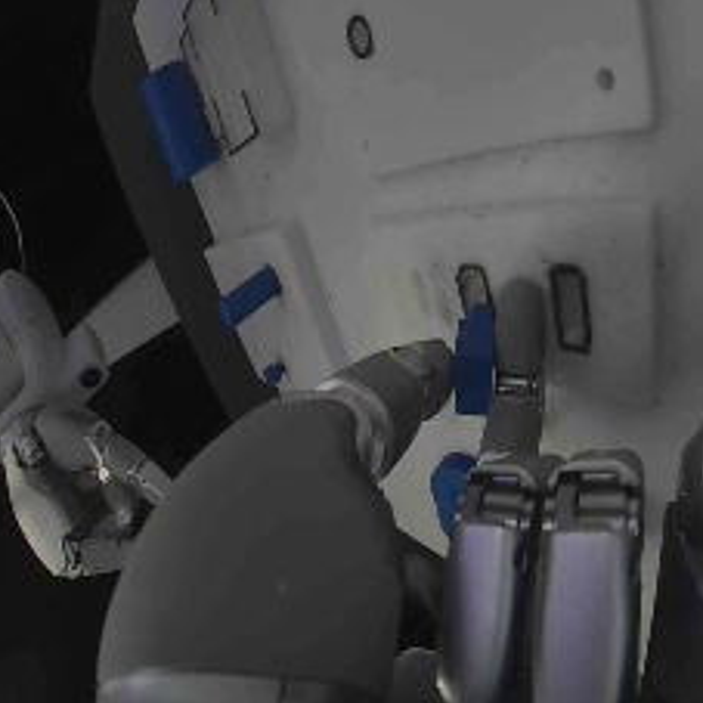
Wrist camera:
Question: Estimate the camera's range to the point at column 555, row 255. Report lengths in mm. Format: JSON
Answer: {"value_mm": 108}

Question: By how much does the camera's distance to the point at column 140, row 51 exceed its distance to the point at column 661, row 264 in mm? Format: JSON
Answer: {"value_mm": 235}

Question: The point at column 404, row 512 is how far from the camera in mm? Format: JSON
Answer: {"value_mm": 295}

Question: ok so the point at column 78, row 159 and the point at column 673, row 187, which one is further away from the camera in this shot
Format: JSON
Answer: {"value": "point at column 78, row 159"}

